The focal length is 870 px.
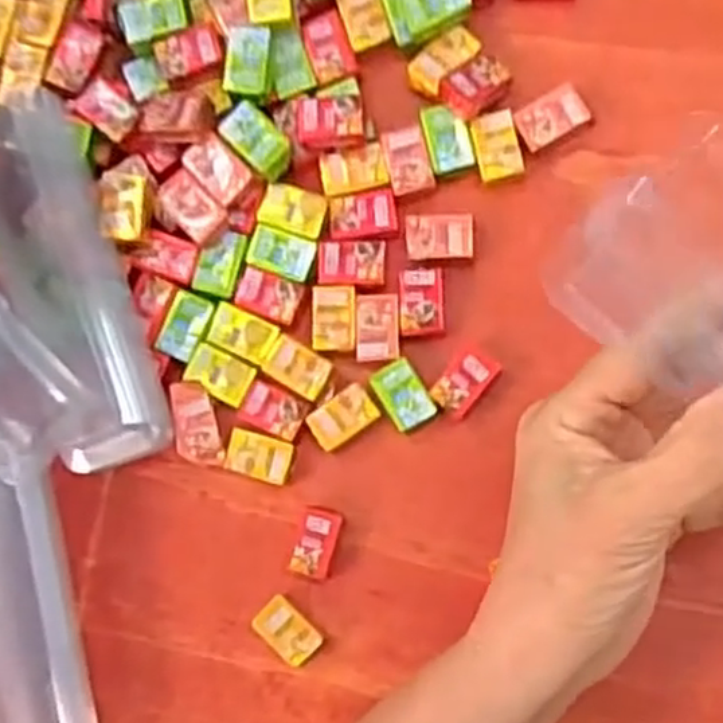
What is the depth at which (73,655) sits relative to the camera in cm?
34.4

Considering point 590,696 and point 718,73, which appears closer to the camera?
point 590,696

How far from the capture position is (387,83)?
0.375 meters

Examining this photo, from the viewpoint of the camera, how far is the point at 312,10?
382 millimetres

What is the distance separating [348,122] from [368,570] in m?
0.170

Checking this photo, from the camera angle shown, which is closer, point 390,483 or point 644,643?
point 644,643

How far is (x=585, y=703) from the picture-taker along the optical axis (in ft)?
1.020

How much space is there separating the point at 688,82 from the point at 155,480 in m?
0.259

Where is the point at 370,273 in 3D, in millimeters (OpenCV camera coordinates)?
(5, -31, 356)

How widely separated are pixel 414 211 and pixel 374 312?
0.042 m

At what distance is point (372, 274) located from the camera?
1.166 feet

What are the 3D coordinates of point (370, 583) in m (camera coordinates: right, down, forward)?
(0.003, 0.088, 0.337)

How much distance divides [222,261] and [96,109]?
0.074 metres

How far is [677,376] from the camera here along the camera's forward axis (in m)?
0.257

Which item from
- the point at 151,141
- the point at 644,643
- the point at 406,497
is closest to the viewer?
the point at 644,643

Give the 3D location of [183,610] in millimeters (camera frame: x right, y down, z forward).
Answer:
(-71, 101, 351)

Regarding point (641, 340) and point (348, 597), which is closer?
point (641, 340)

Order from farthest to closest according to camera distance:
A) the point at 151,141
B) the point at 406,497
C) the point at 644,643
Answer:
the point at 151,141 → the point at 406,497 → the point at 644,643

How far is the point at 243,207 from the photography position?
36.9cm

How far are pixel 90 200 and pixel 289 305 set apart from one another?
8.4cm

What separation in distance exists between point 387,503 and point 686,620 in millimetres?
124

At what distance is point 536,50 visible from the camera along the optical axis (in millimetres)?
364

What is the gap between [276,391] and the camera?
354 mm
